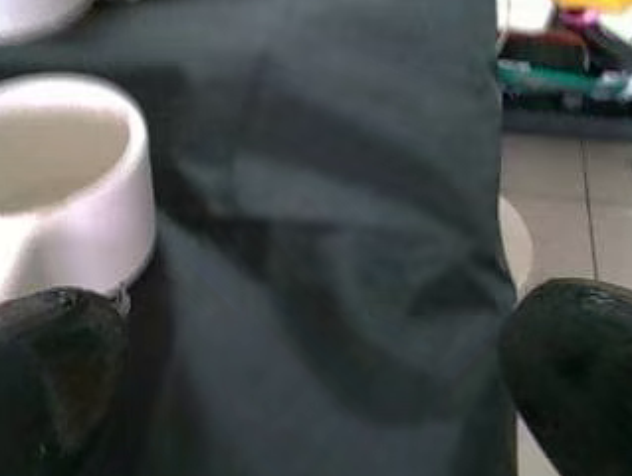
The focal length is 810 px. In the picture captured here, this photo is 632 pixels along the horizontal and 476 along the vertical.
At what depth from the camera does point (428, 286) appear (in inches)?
9.49

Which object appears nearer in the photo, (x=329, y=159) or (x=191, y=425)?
(x=191, y=425)

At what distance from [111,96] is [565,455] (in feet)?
0.571

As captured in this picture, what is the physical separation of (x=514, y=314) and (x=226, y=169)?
183 mm

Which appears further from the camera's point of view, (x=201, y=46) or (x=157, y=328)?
(x=201, y=46)

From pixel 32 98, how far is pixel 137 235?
0.179 feet

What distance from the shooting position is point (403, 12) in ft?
1.160

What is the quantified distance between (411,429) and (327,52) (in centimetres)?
17.4

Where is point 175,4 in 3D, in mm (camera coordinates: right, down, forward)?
(-61, -100, 351)

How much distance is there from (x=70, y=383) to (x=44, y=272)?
0.385 ft

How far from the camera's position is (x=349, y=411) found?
0.208 meters

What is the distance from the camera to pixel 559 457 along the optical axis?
0.303 feet

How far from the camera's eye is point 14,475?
6.6 cm

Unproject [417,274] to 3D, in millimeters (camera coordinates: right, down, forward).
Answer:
(30, 11, 244)

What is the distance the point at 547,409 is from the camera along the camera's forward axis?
0.094 meters

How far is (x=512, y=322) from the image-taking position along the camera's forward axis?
10.3 centimetres

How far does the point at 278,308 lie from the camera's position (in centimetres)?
23.2

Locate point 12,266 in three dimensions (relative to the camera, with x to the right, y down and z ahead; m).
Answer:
(-0.071, 0.007, 0.185)

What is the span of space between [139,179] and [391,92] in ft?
0.423

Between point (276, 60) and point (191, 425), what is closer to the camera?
point (191, 425)

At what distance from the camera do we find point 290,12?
35.1 cm
